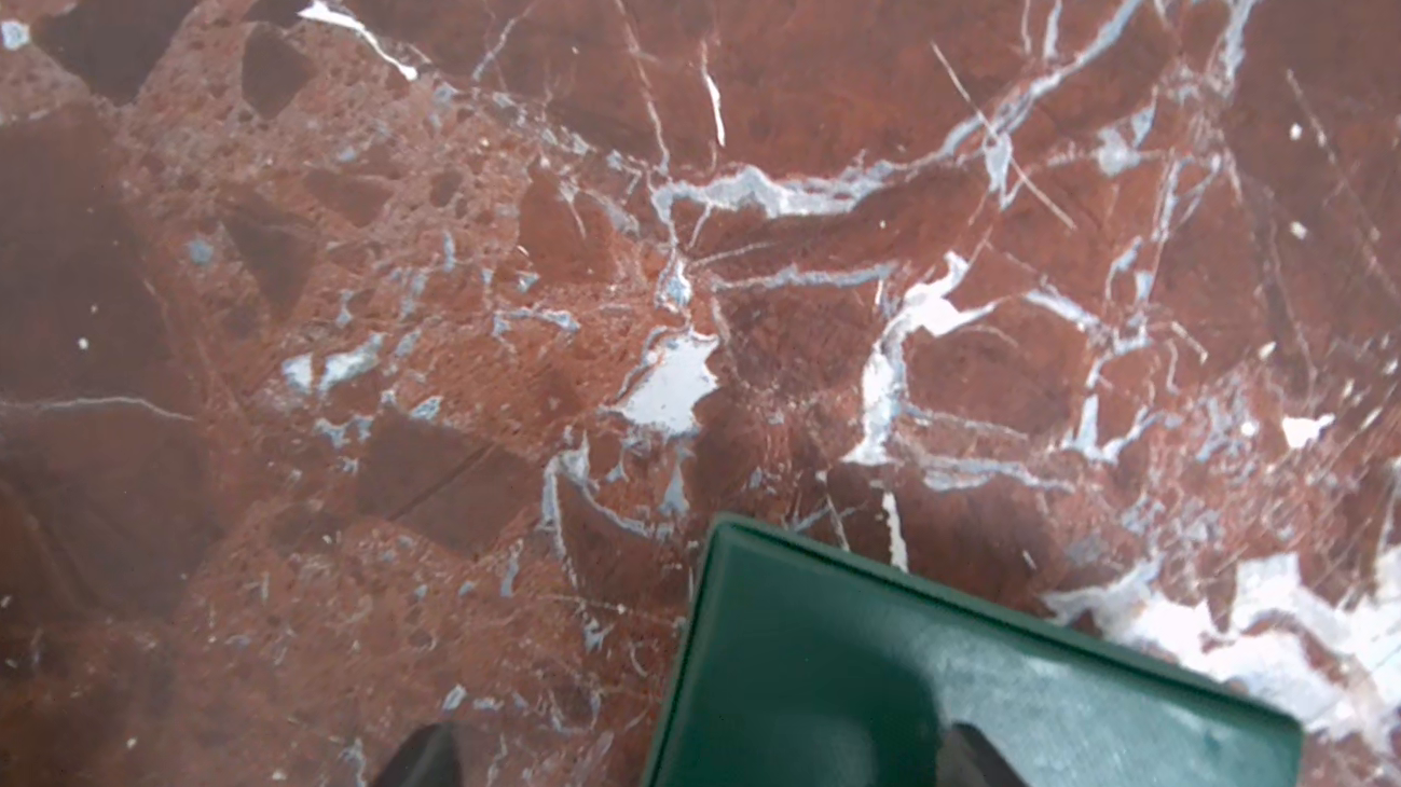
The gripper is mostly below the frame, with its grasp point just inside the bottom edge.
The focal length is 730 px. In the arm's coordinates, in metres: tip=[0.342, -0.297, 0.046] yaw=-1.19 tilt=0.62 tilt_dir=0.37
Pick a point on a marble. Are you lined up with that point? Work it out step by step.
Marble: at (382, 155)
Spot straight below the gripper: (706, 761)
Error right in the picture ≈ -0.063 m
Error up in the picture ≈ 0.094 m
Picture right, in the arm's axes = (cos(yaw), sin(yaw)) = (cos(-1.19), sin(-1.19)) = (0.372, -0.928)
Picture up, in the arm's axes = (-sin(yaw), cos(yaw)) = (0.928, 0.372)
Move = error right × picture right + error up × picture up = -0.063 × (0.372, -0.928) + 0.094 × (0.928, 0.372) = (0.064, 0.093) m
New position = tip + move = (0.342, -0.297) + (0.064, 0.093) = (0.406, -0.204) m
Distance to move = √(0.064² + 0.093²) = 0.113 m
Lined up (within 0.02 m)? 0.113 ≥ 0.02, so no
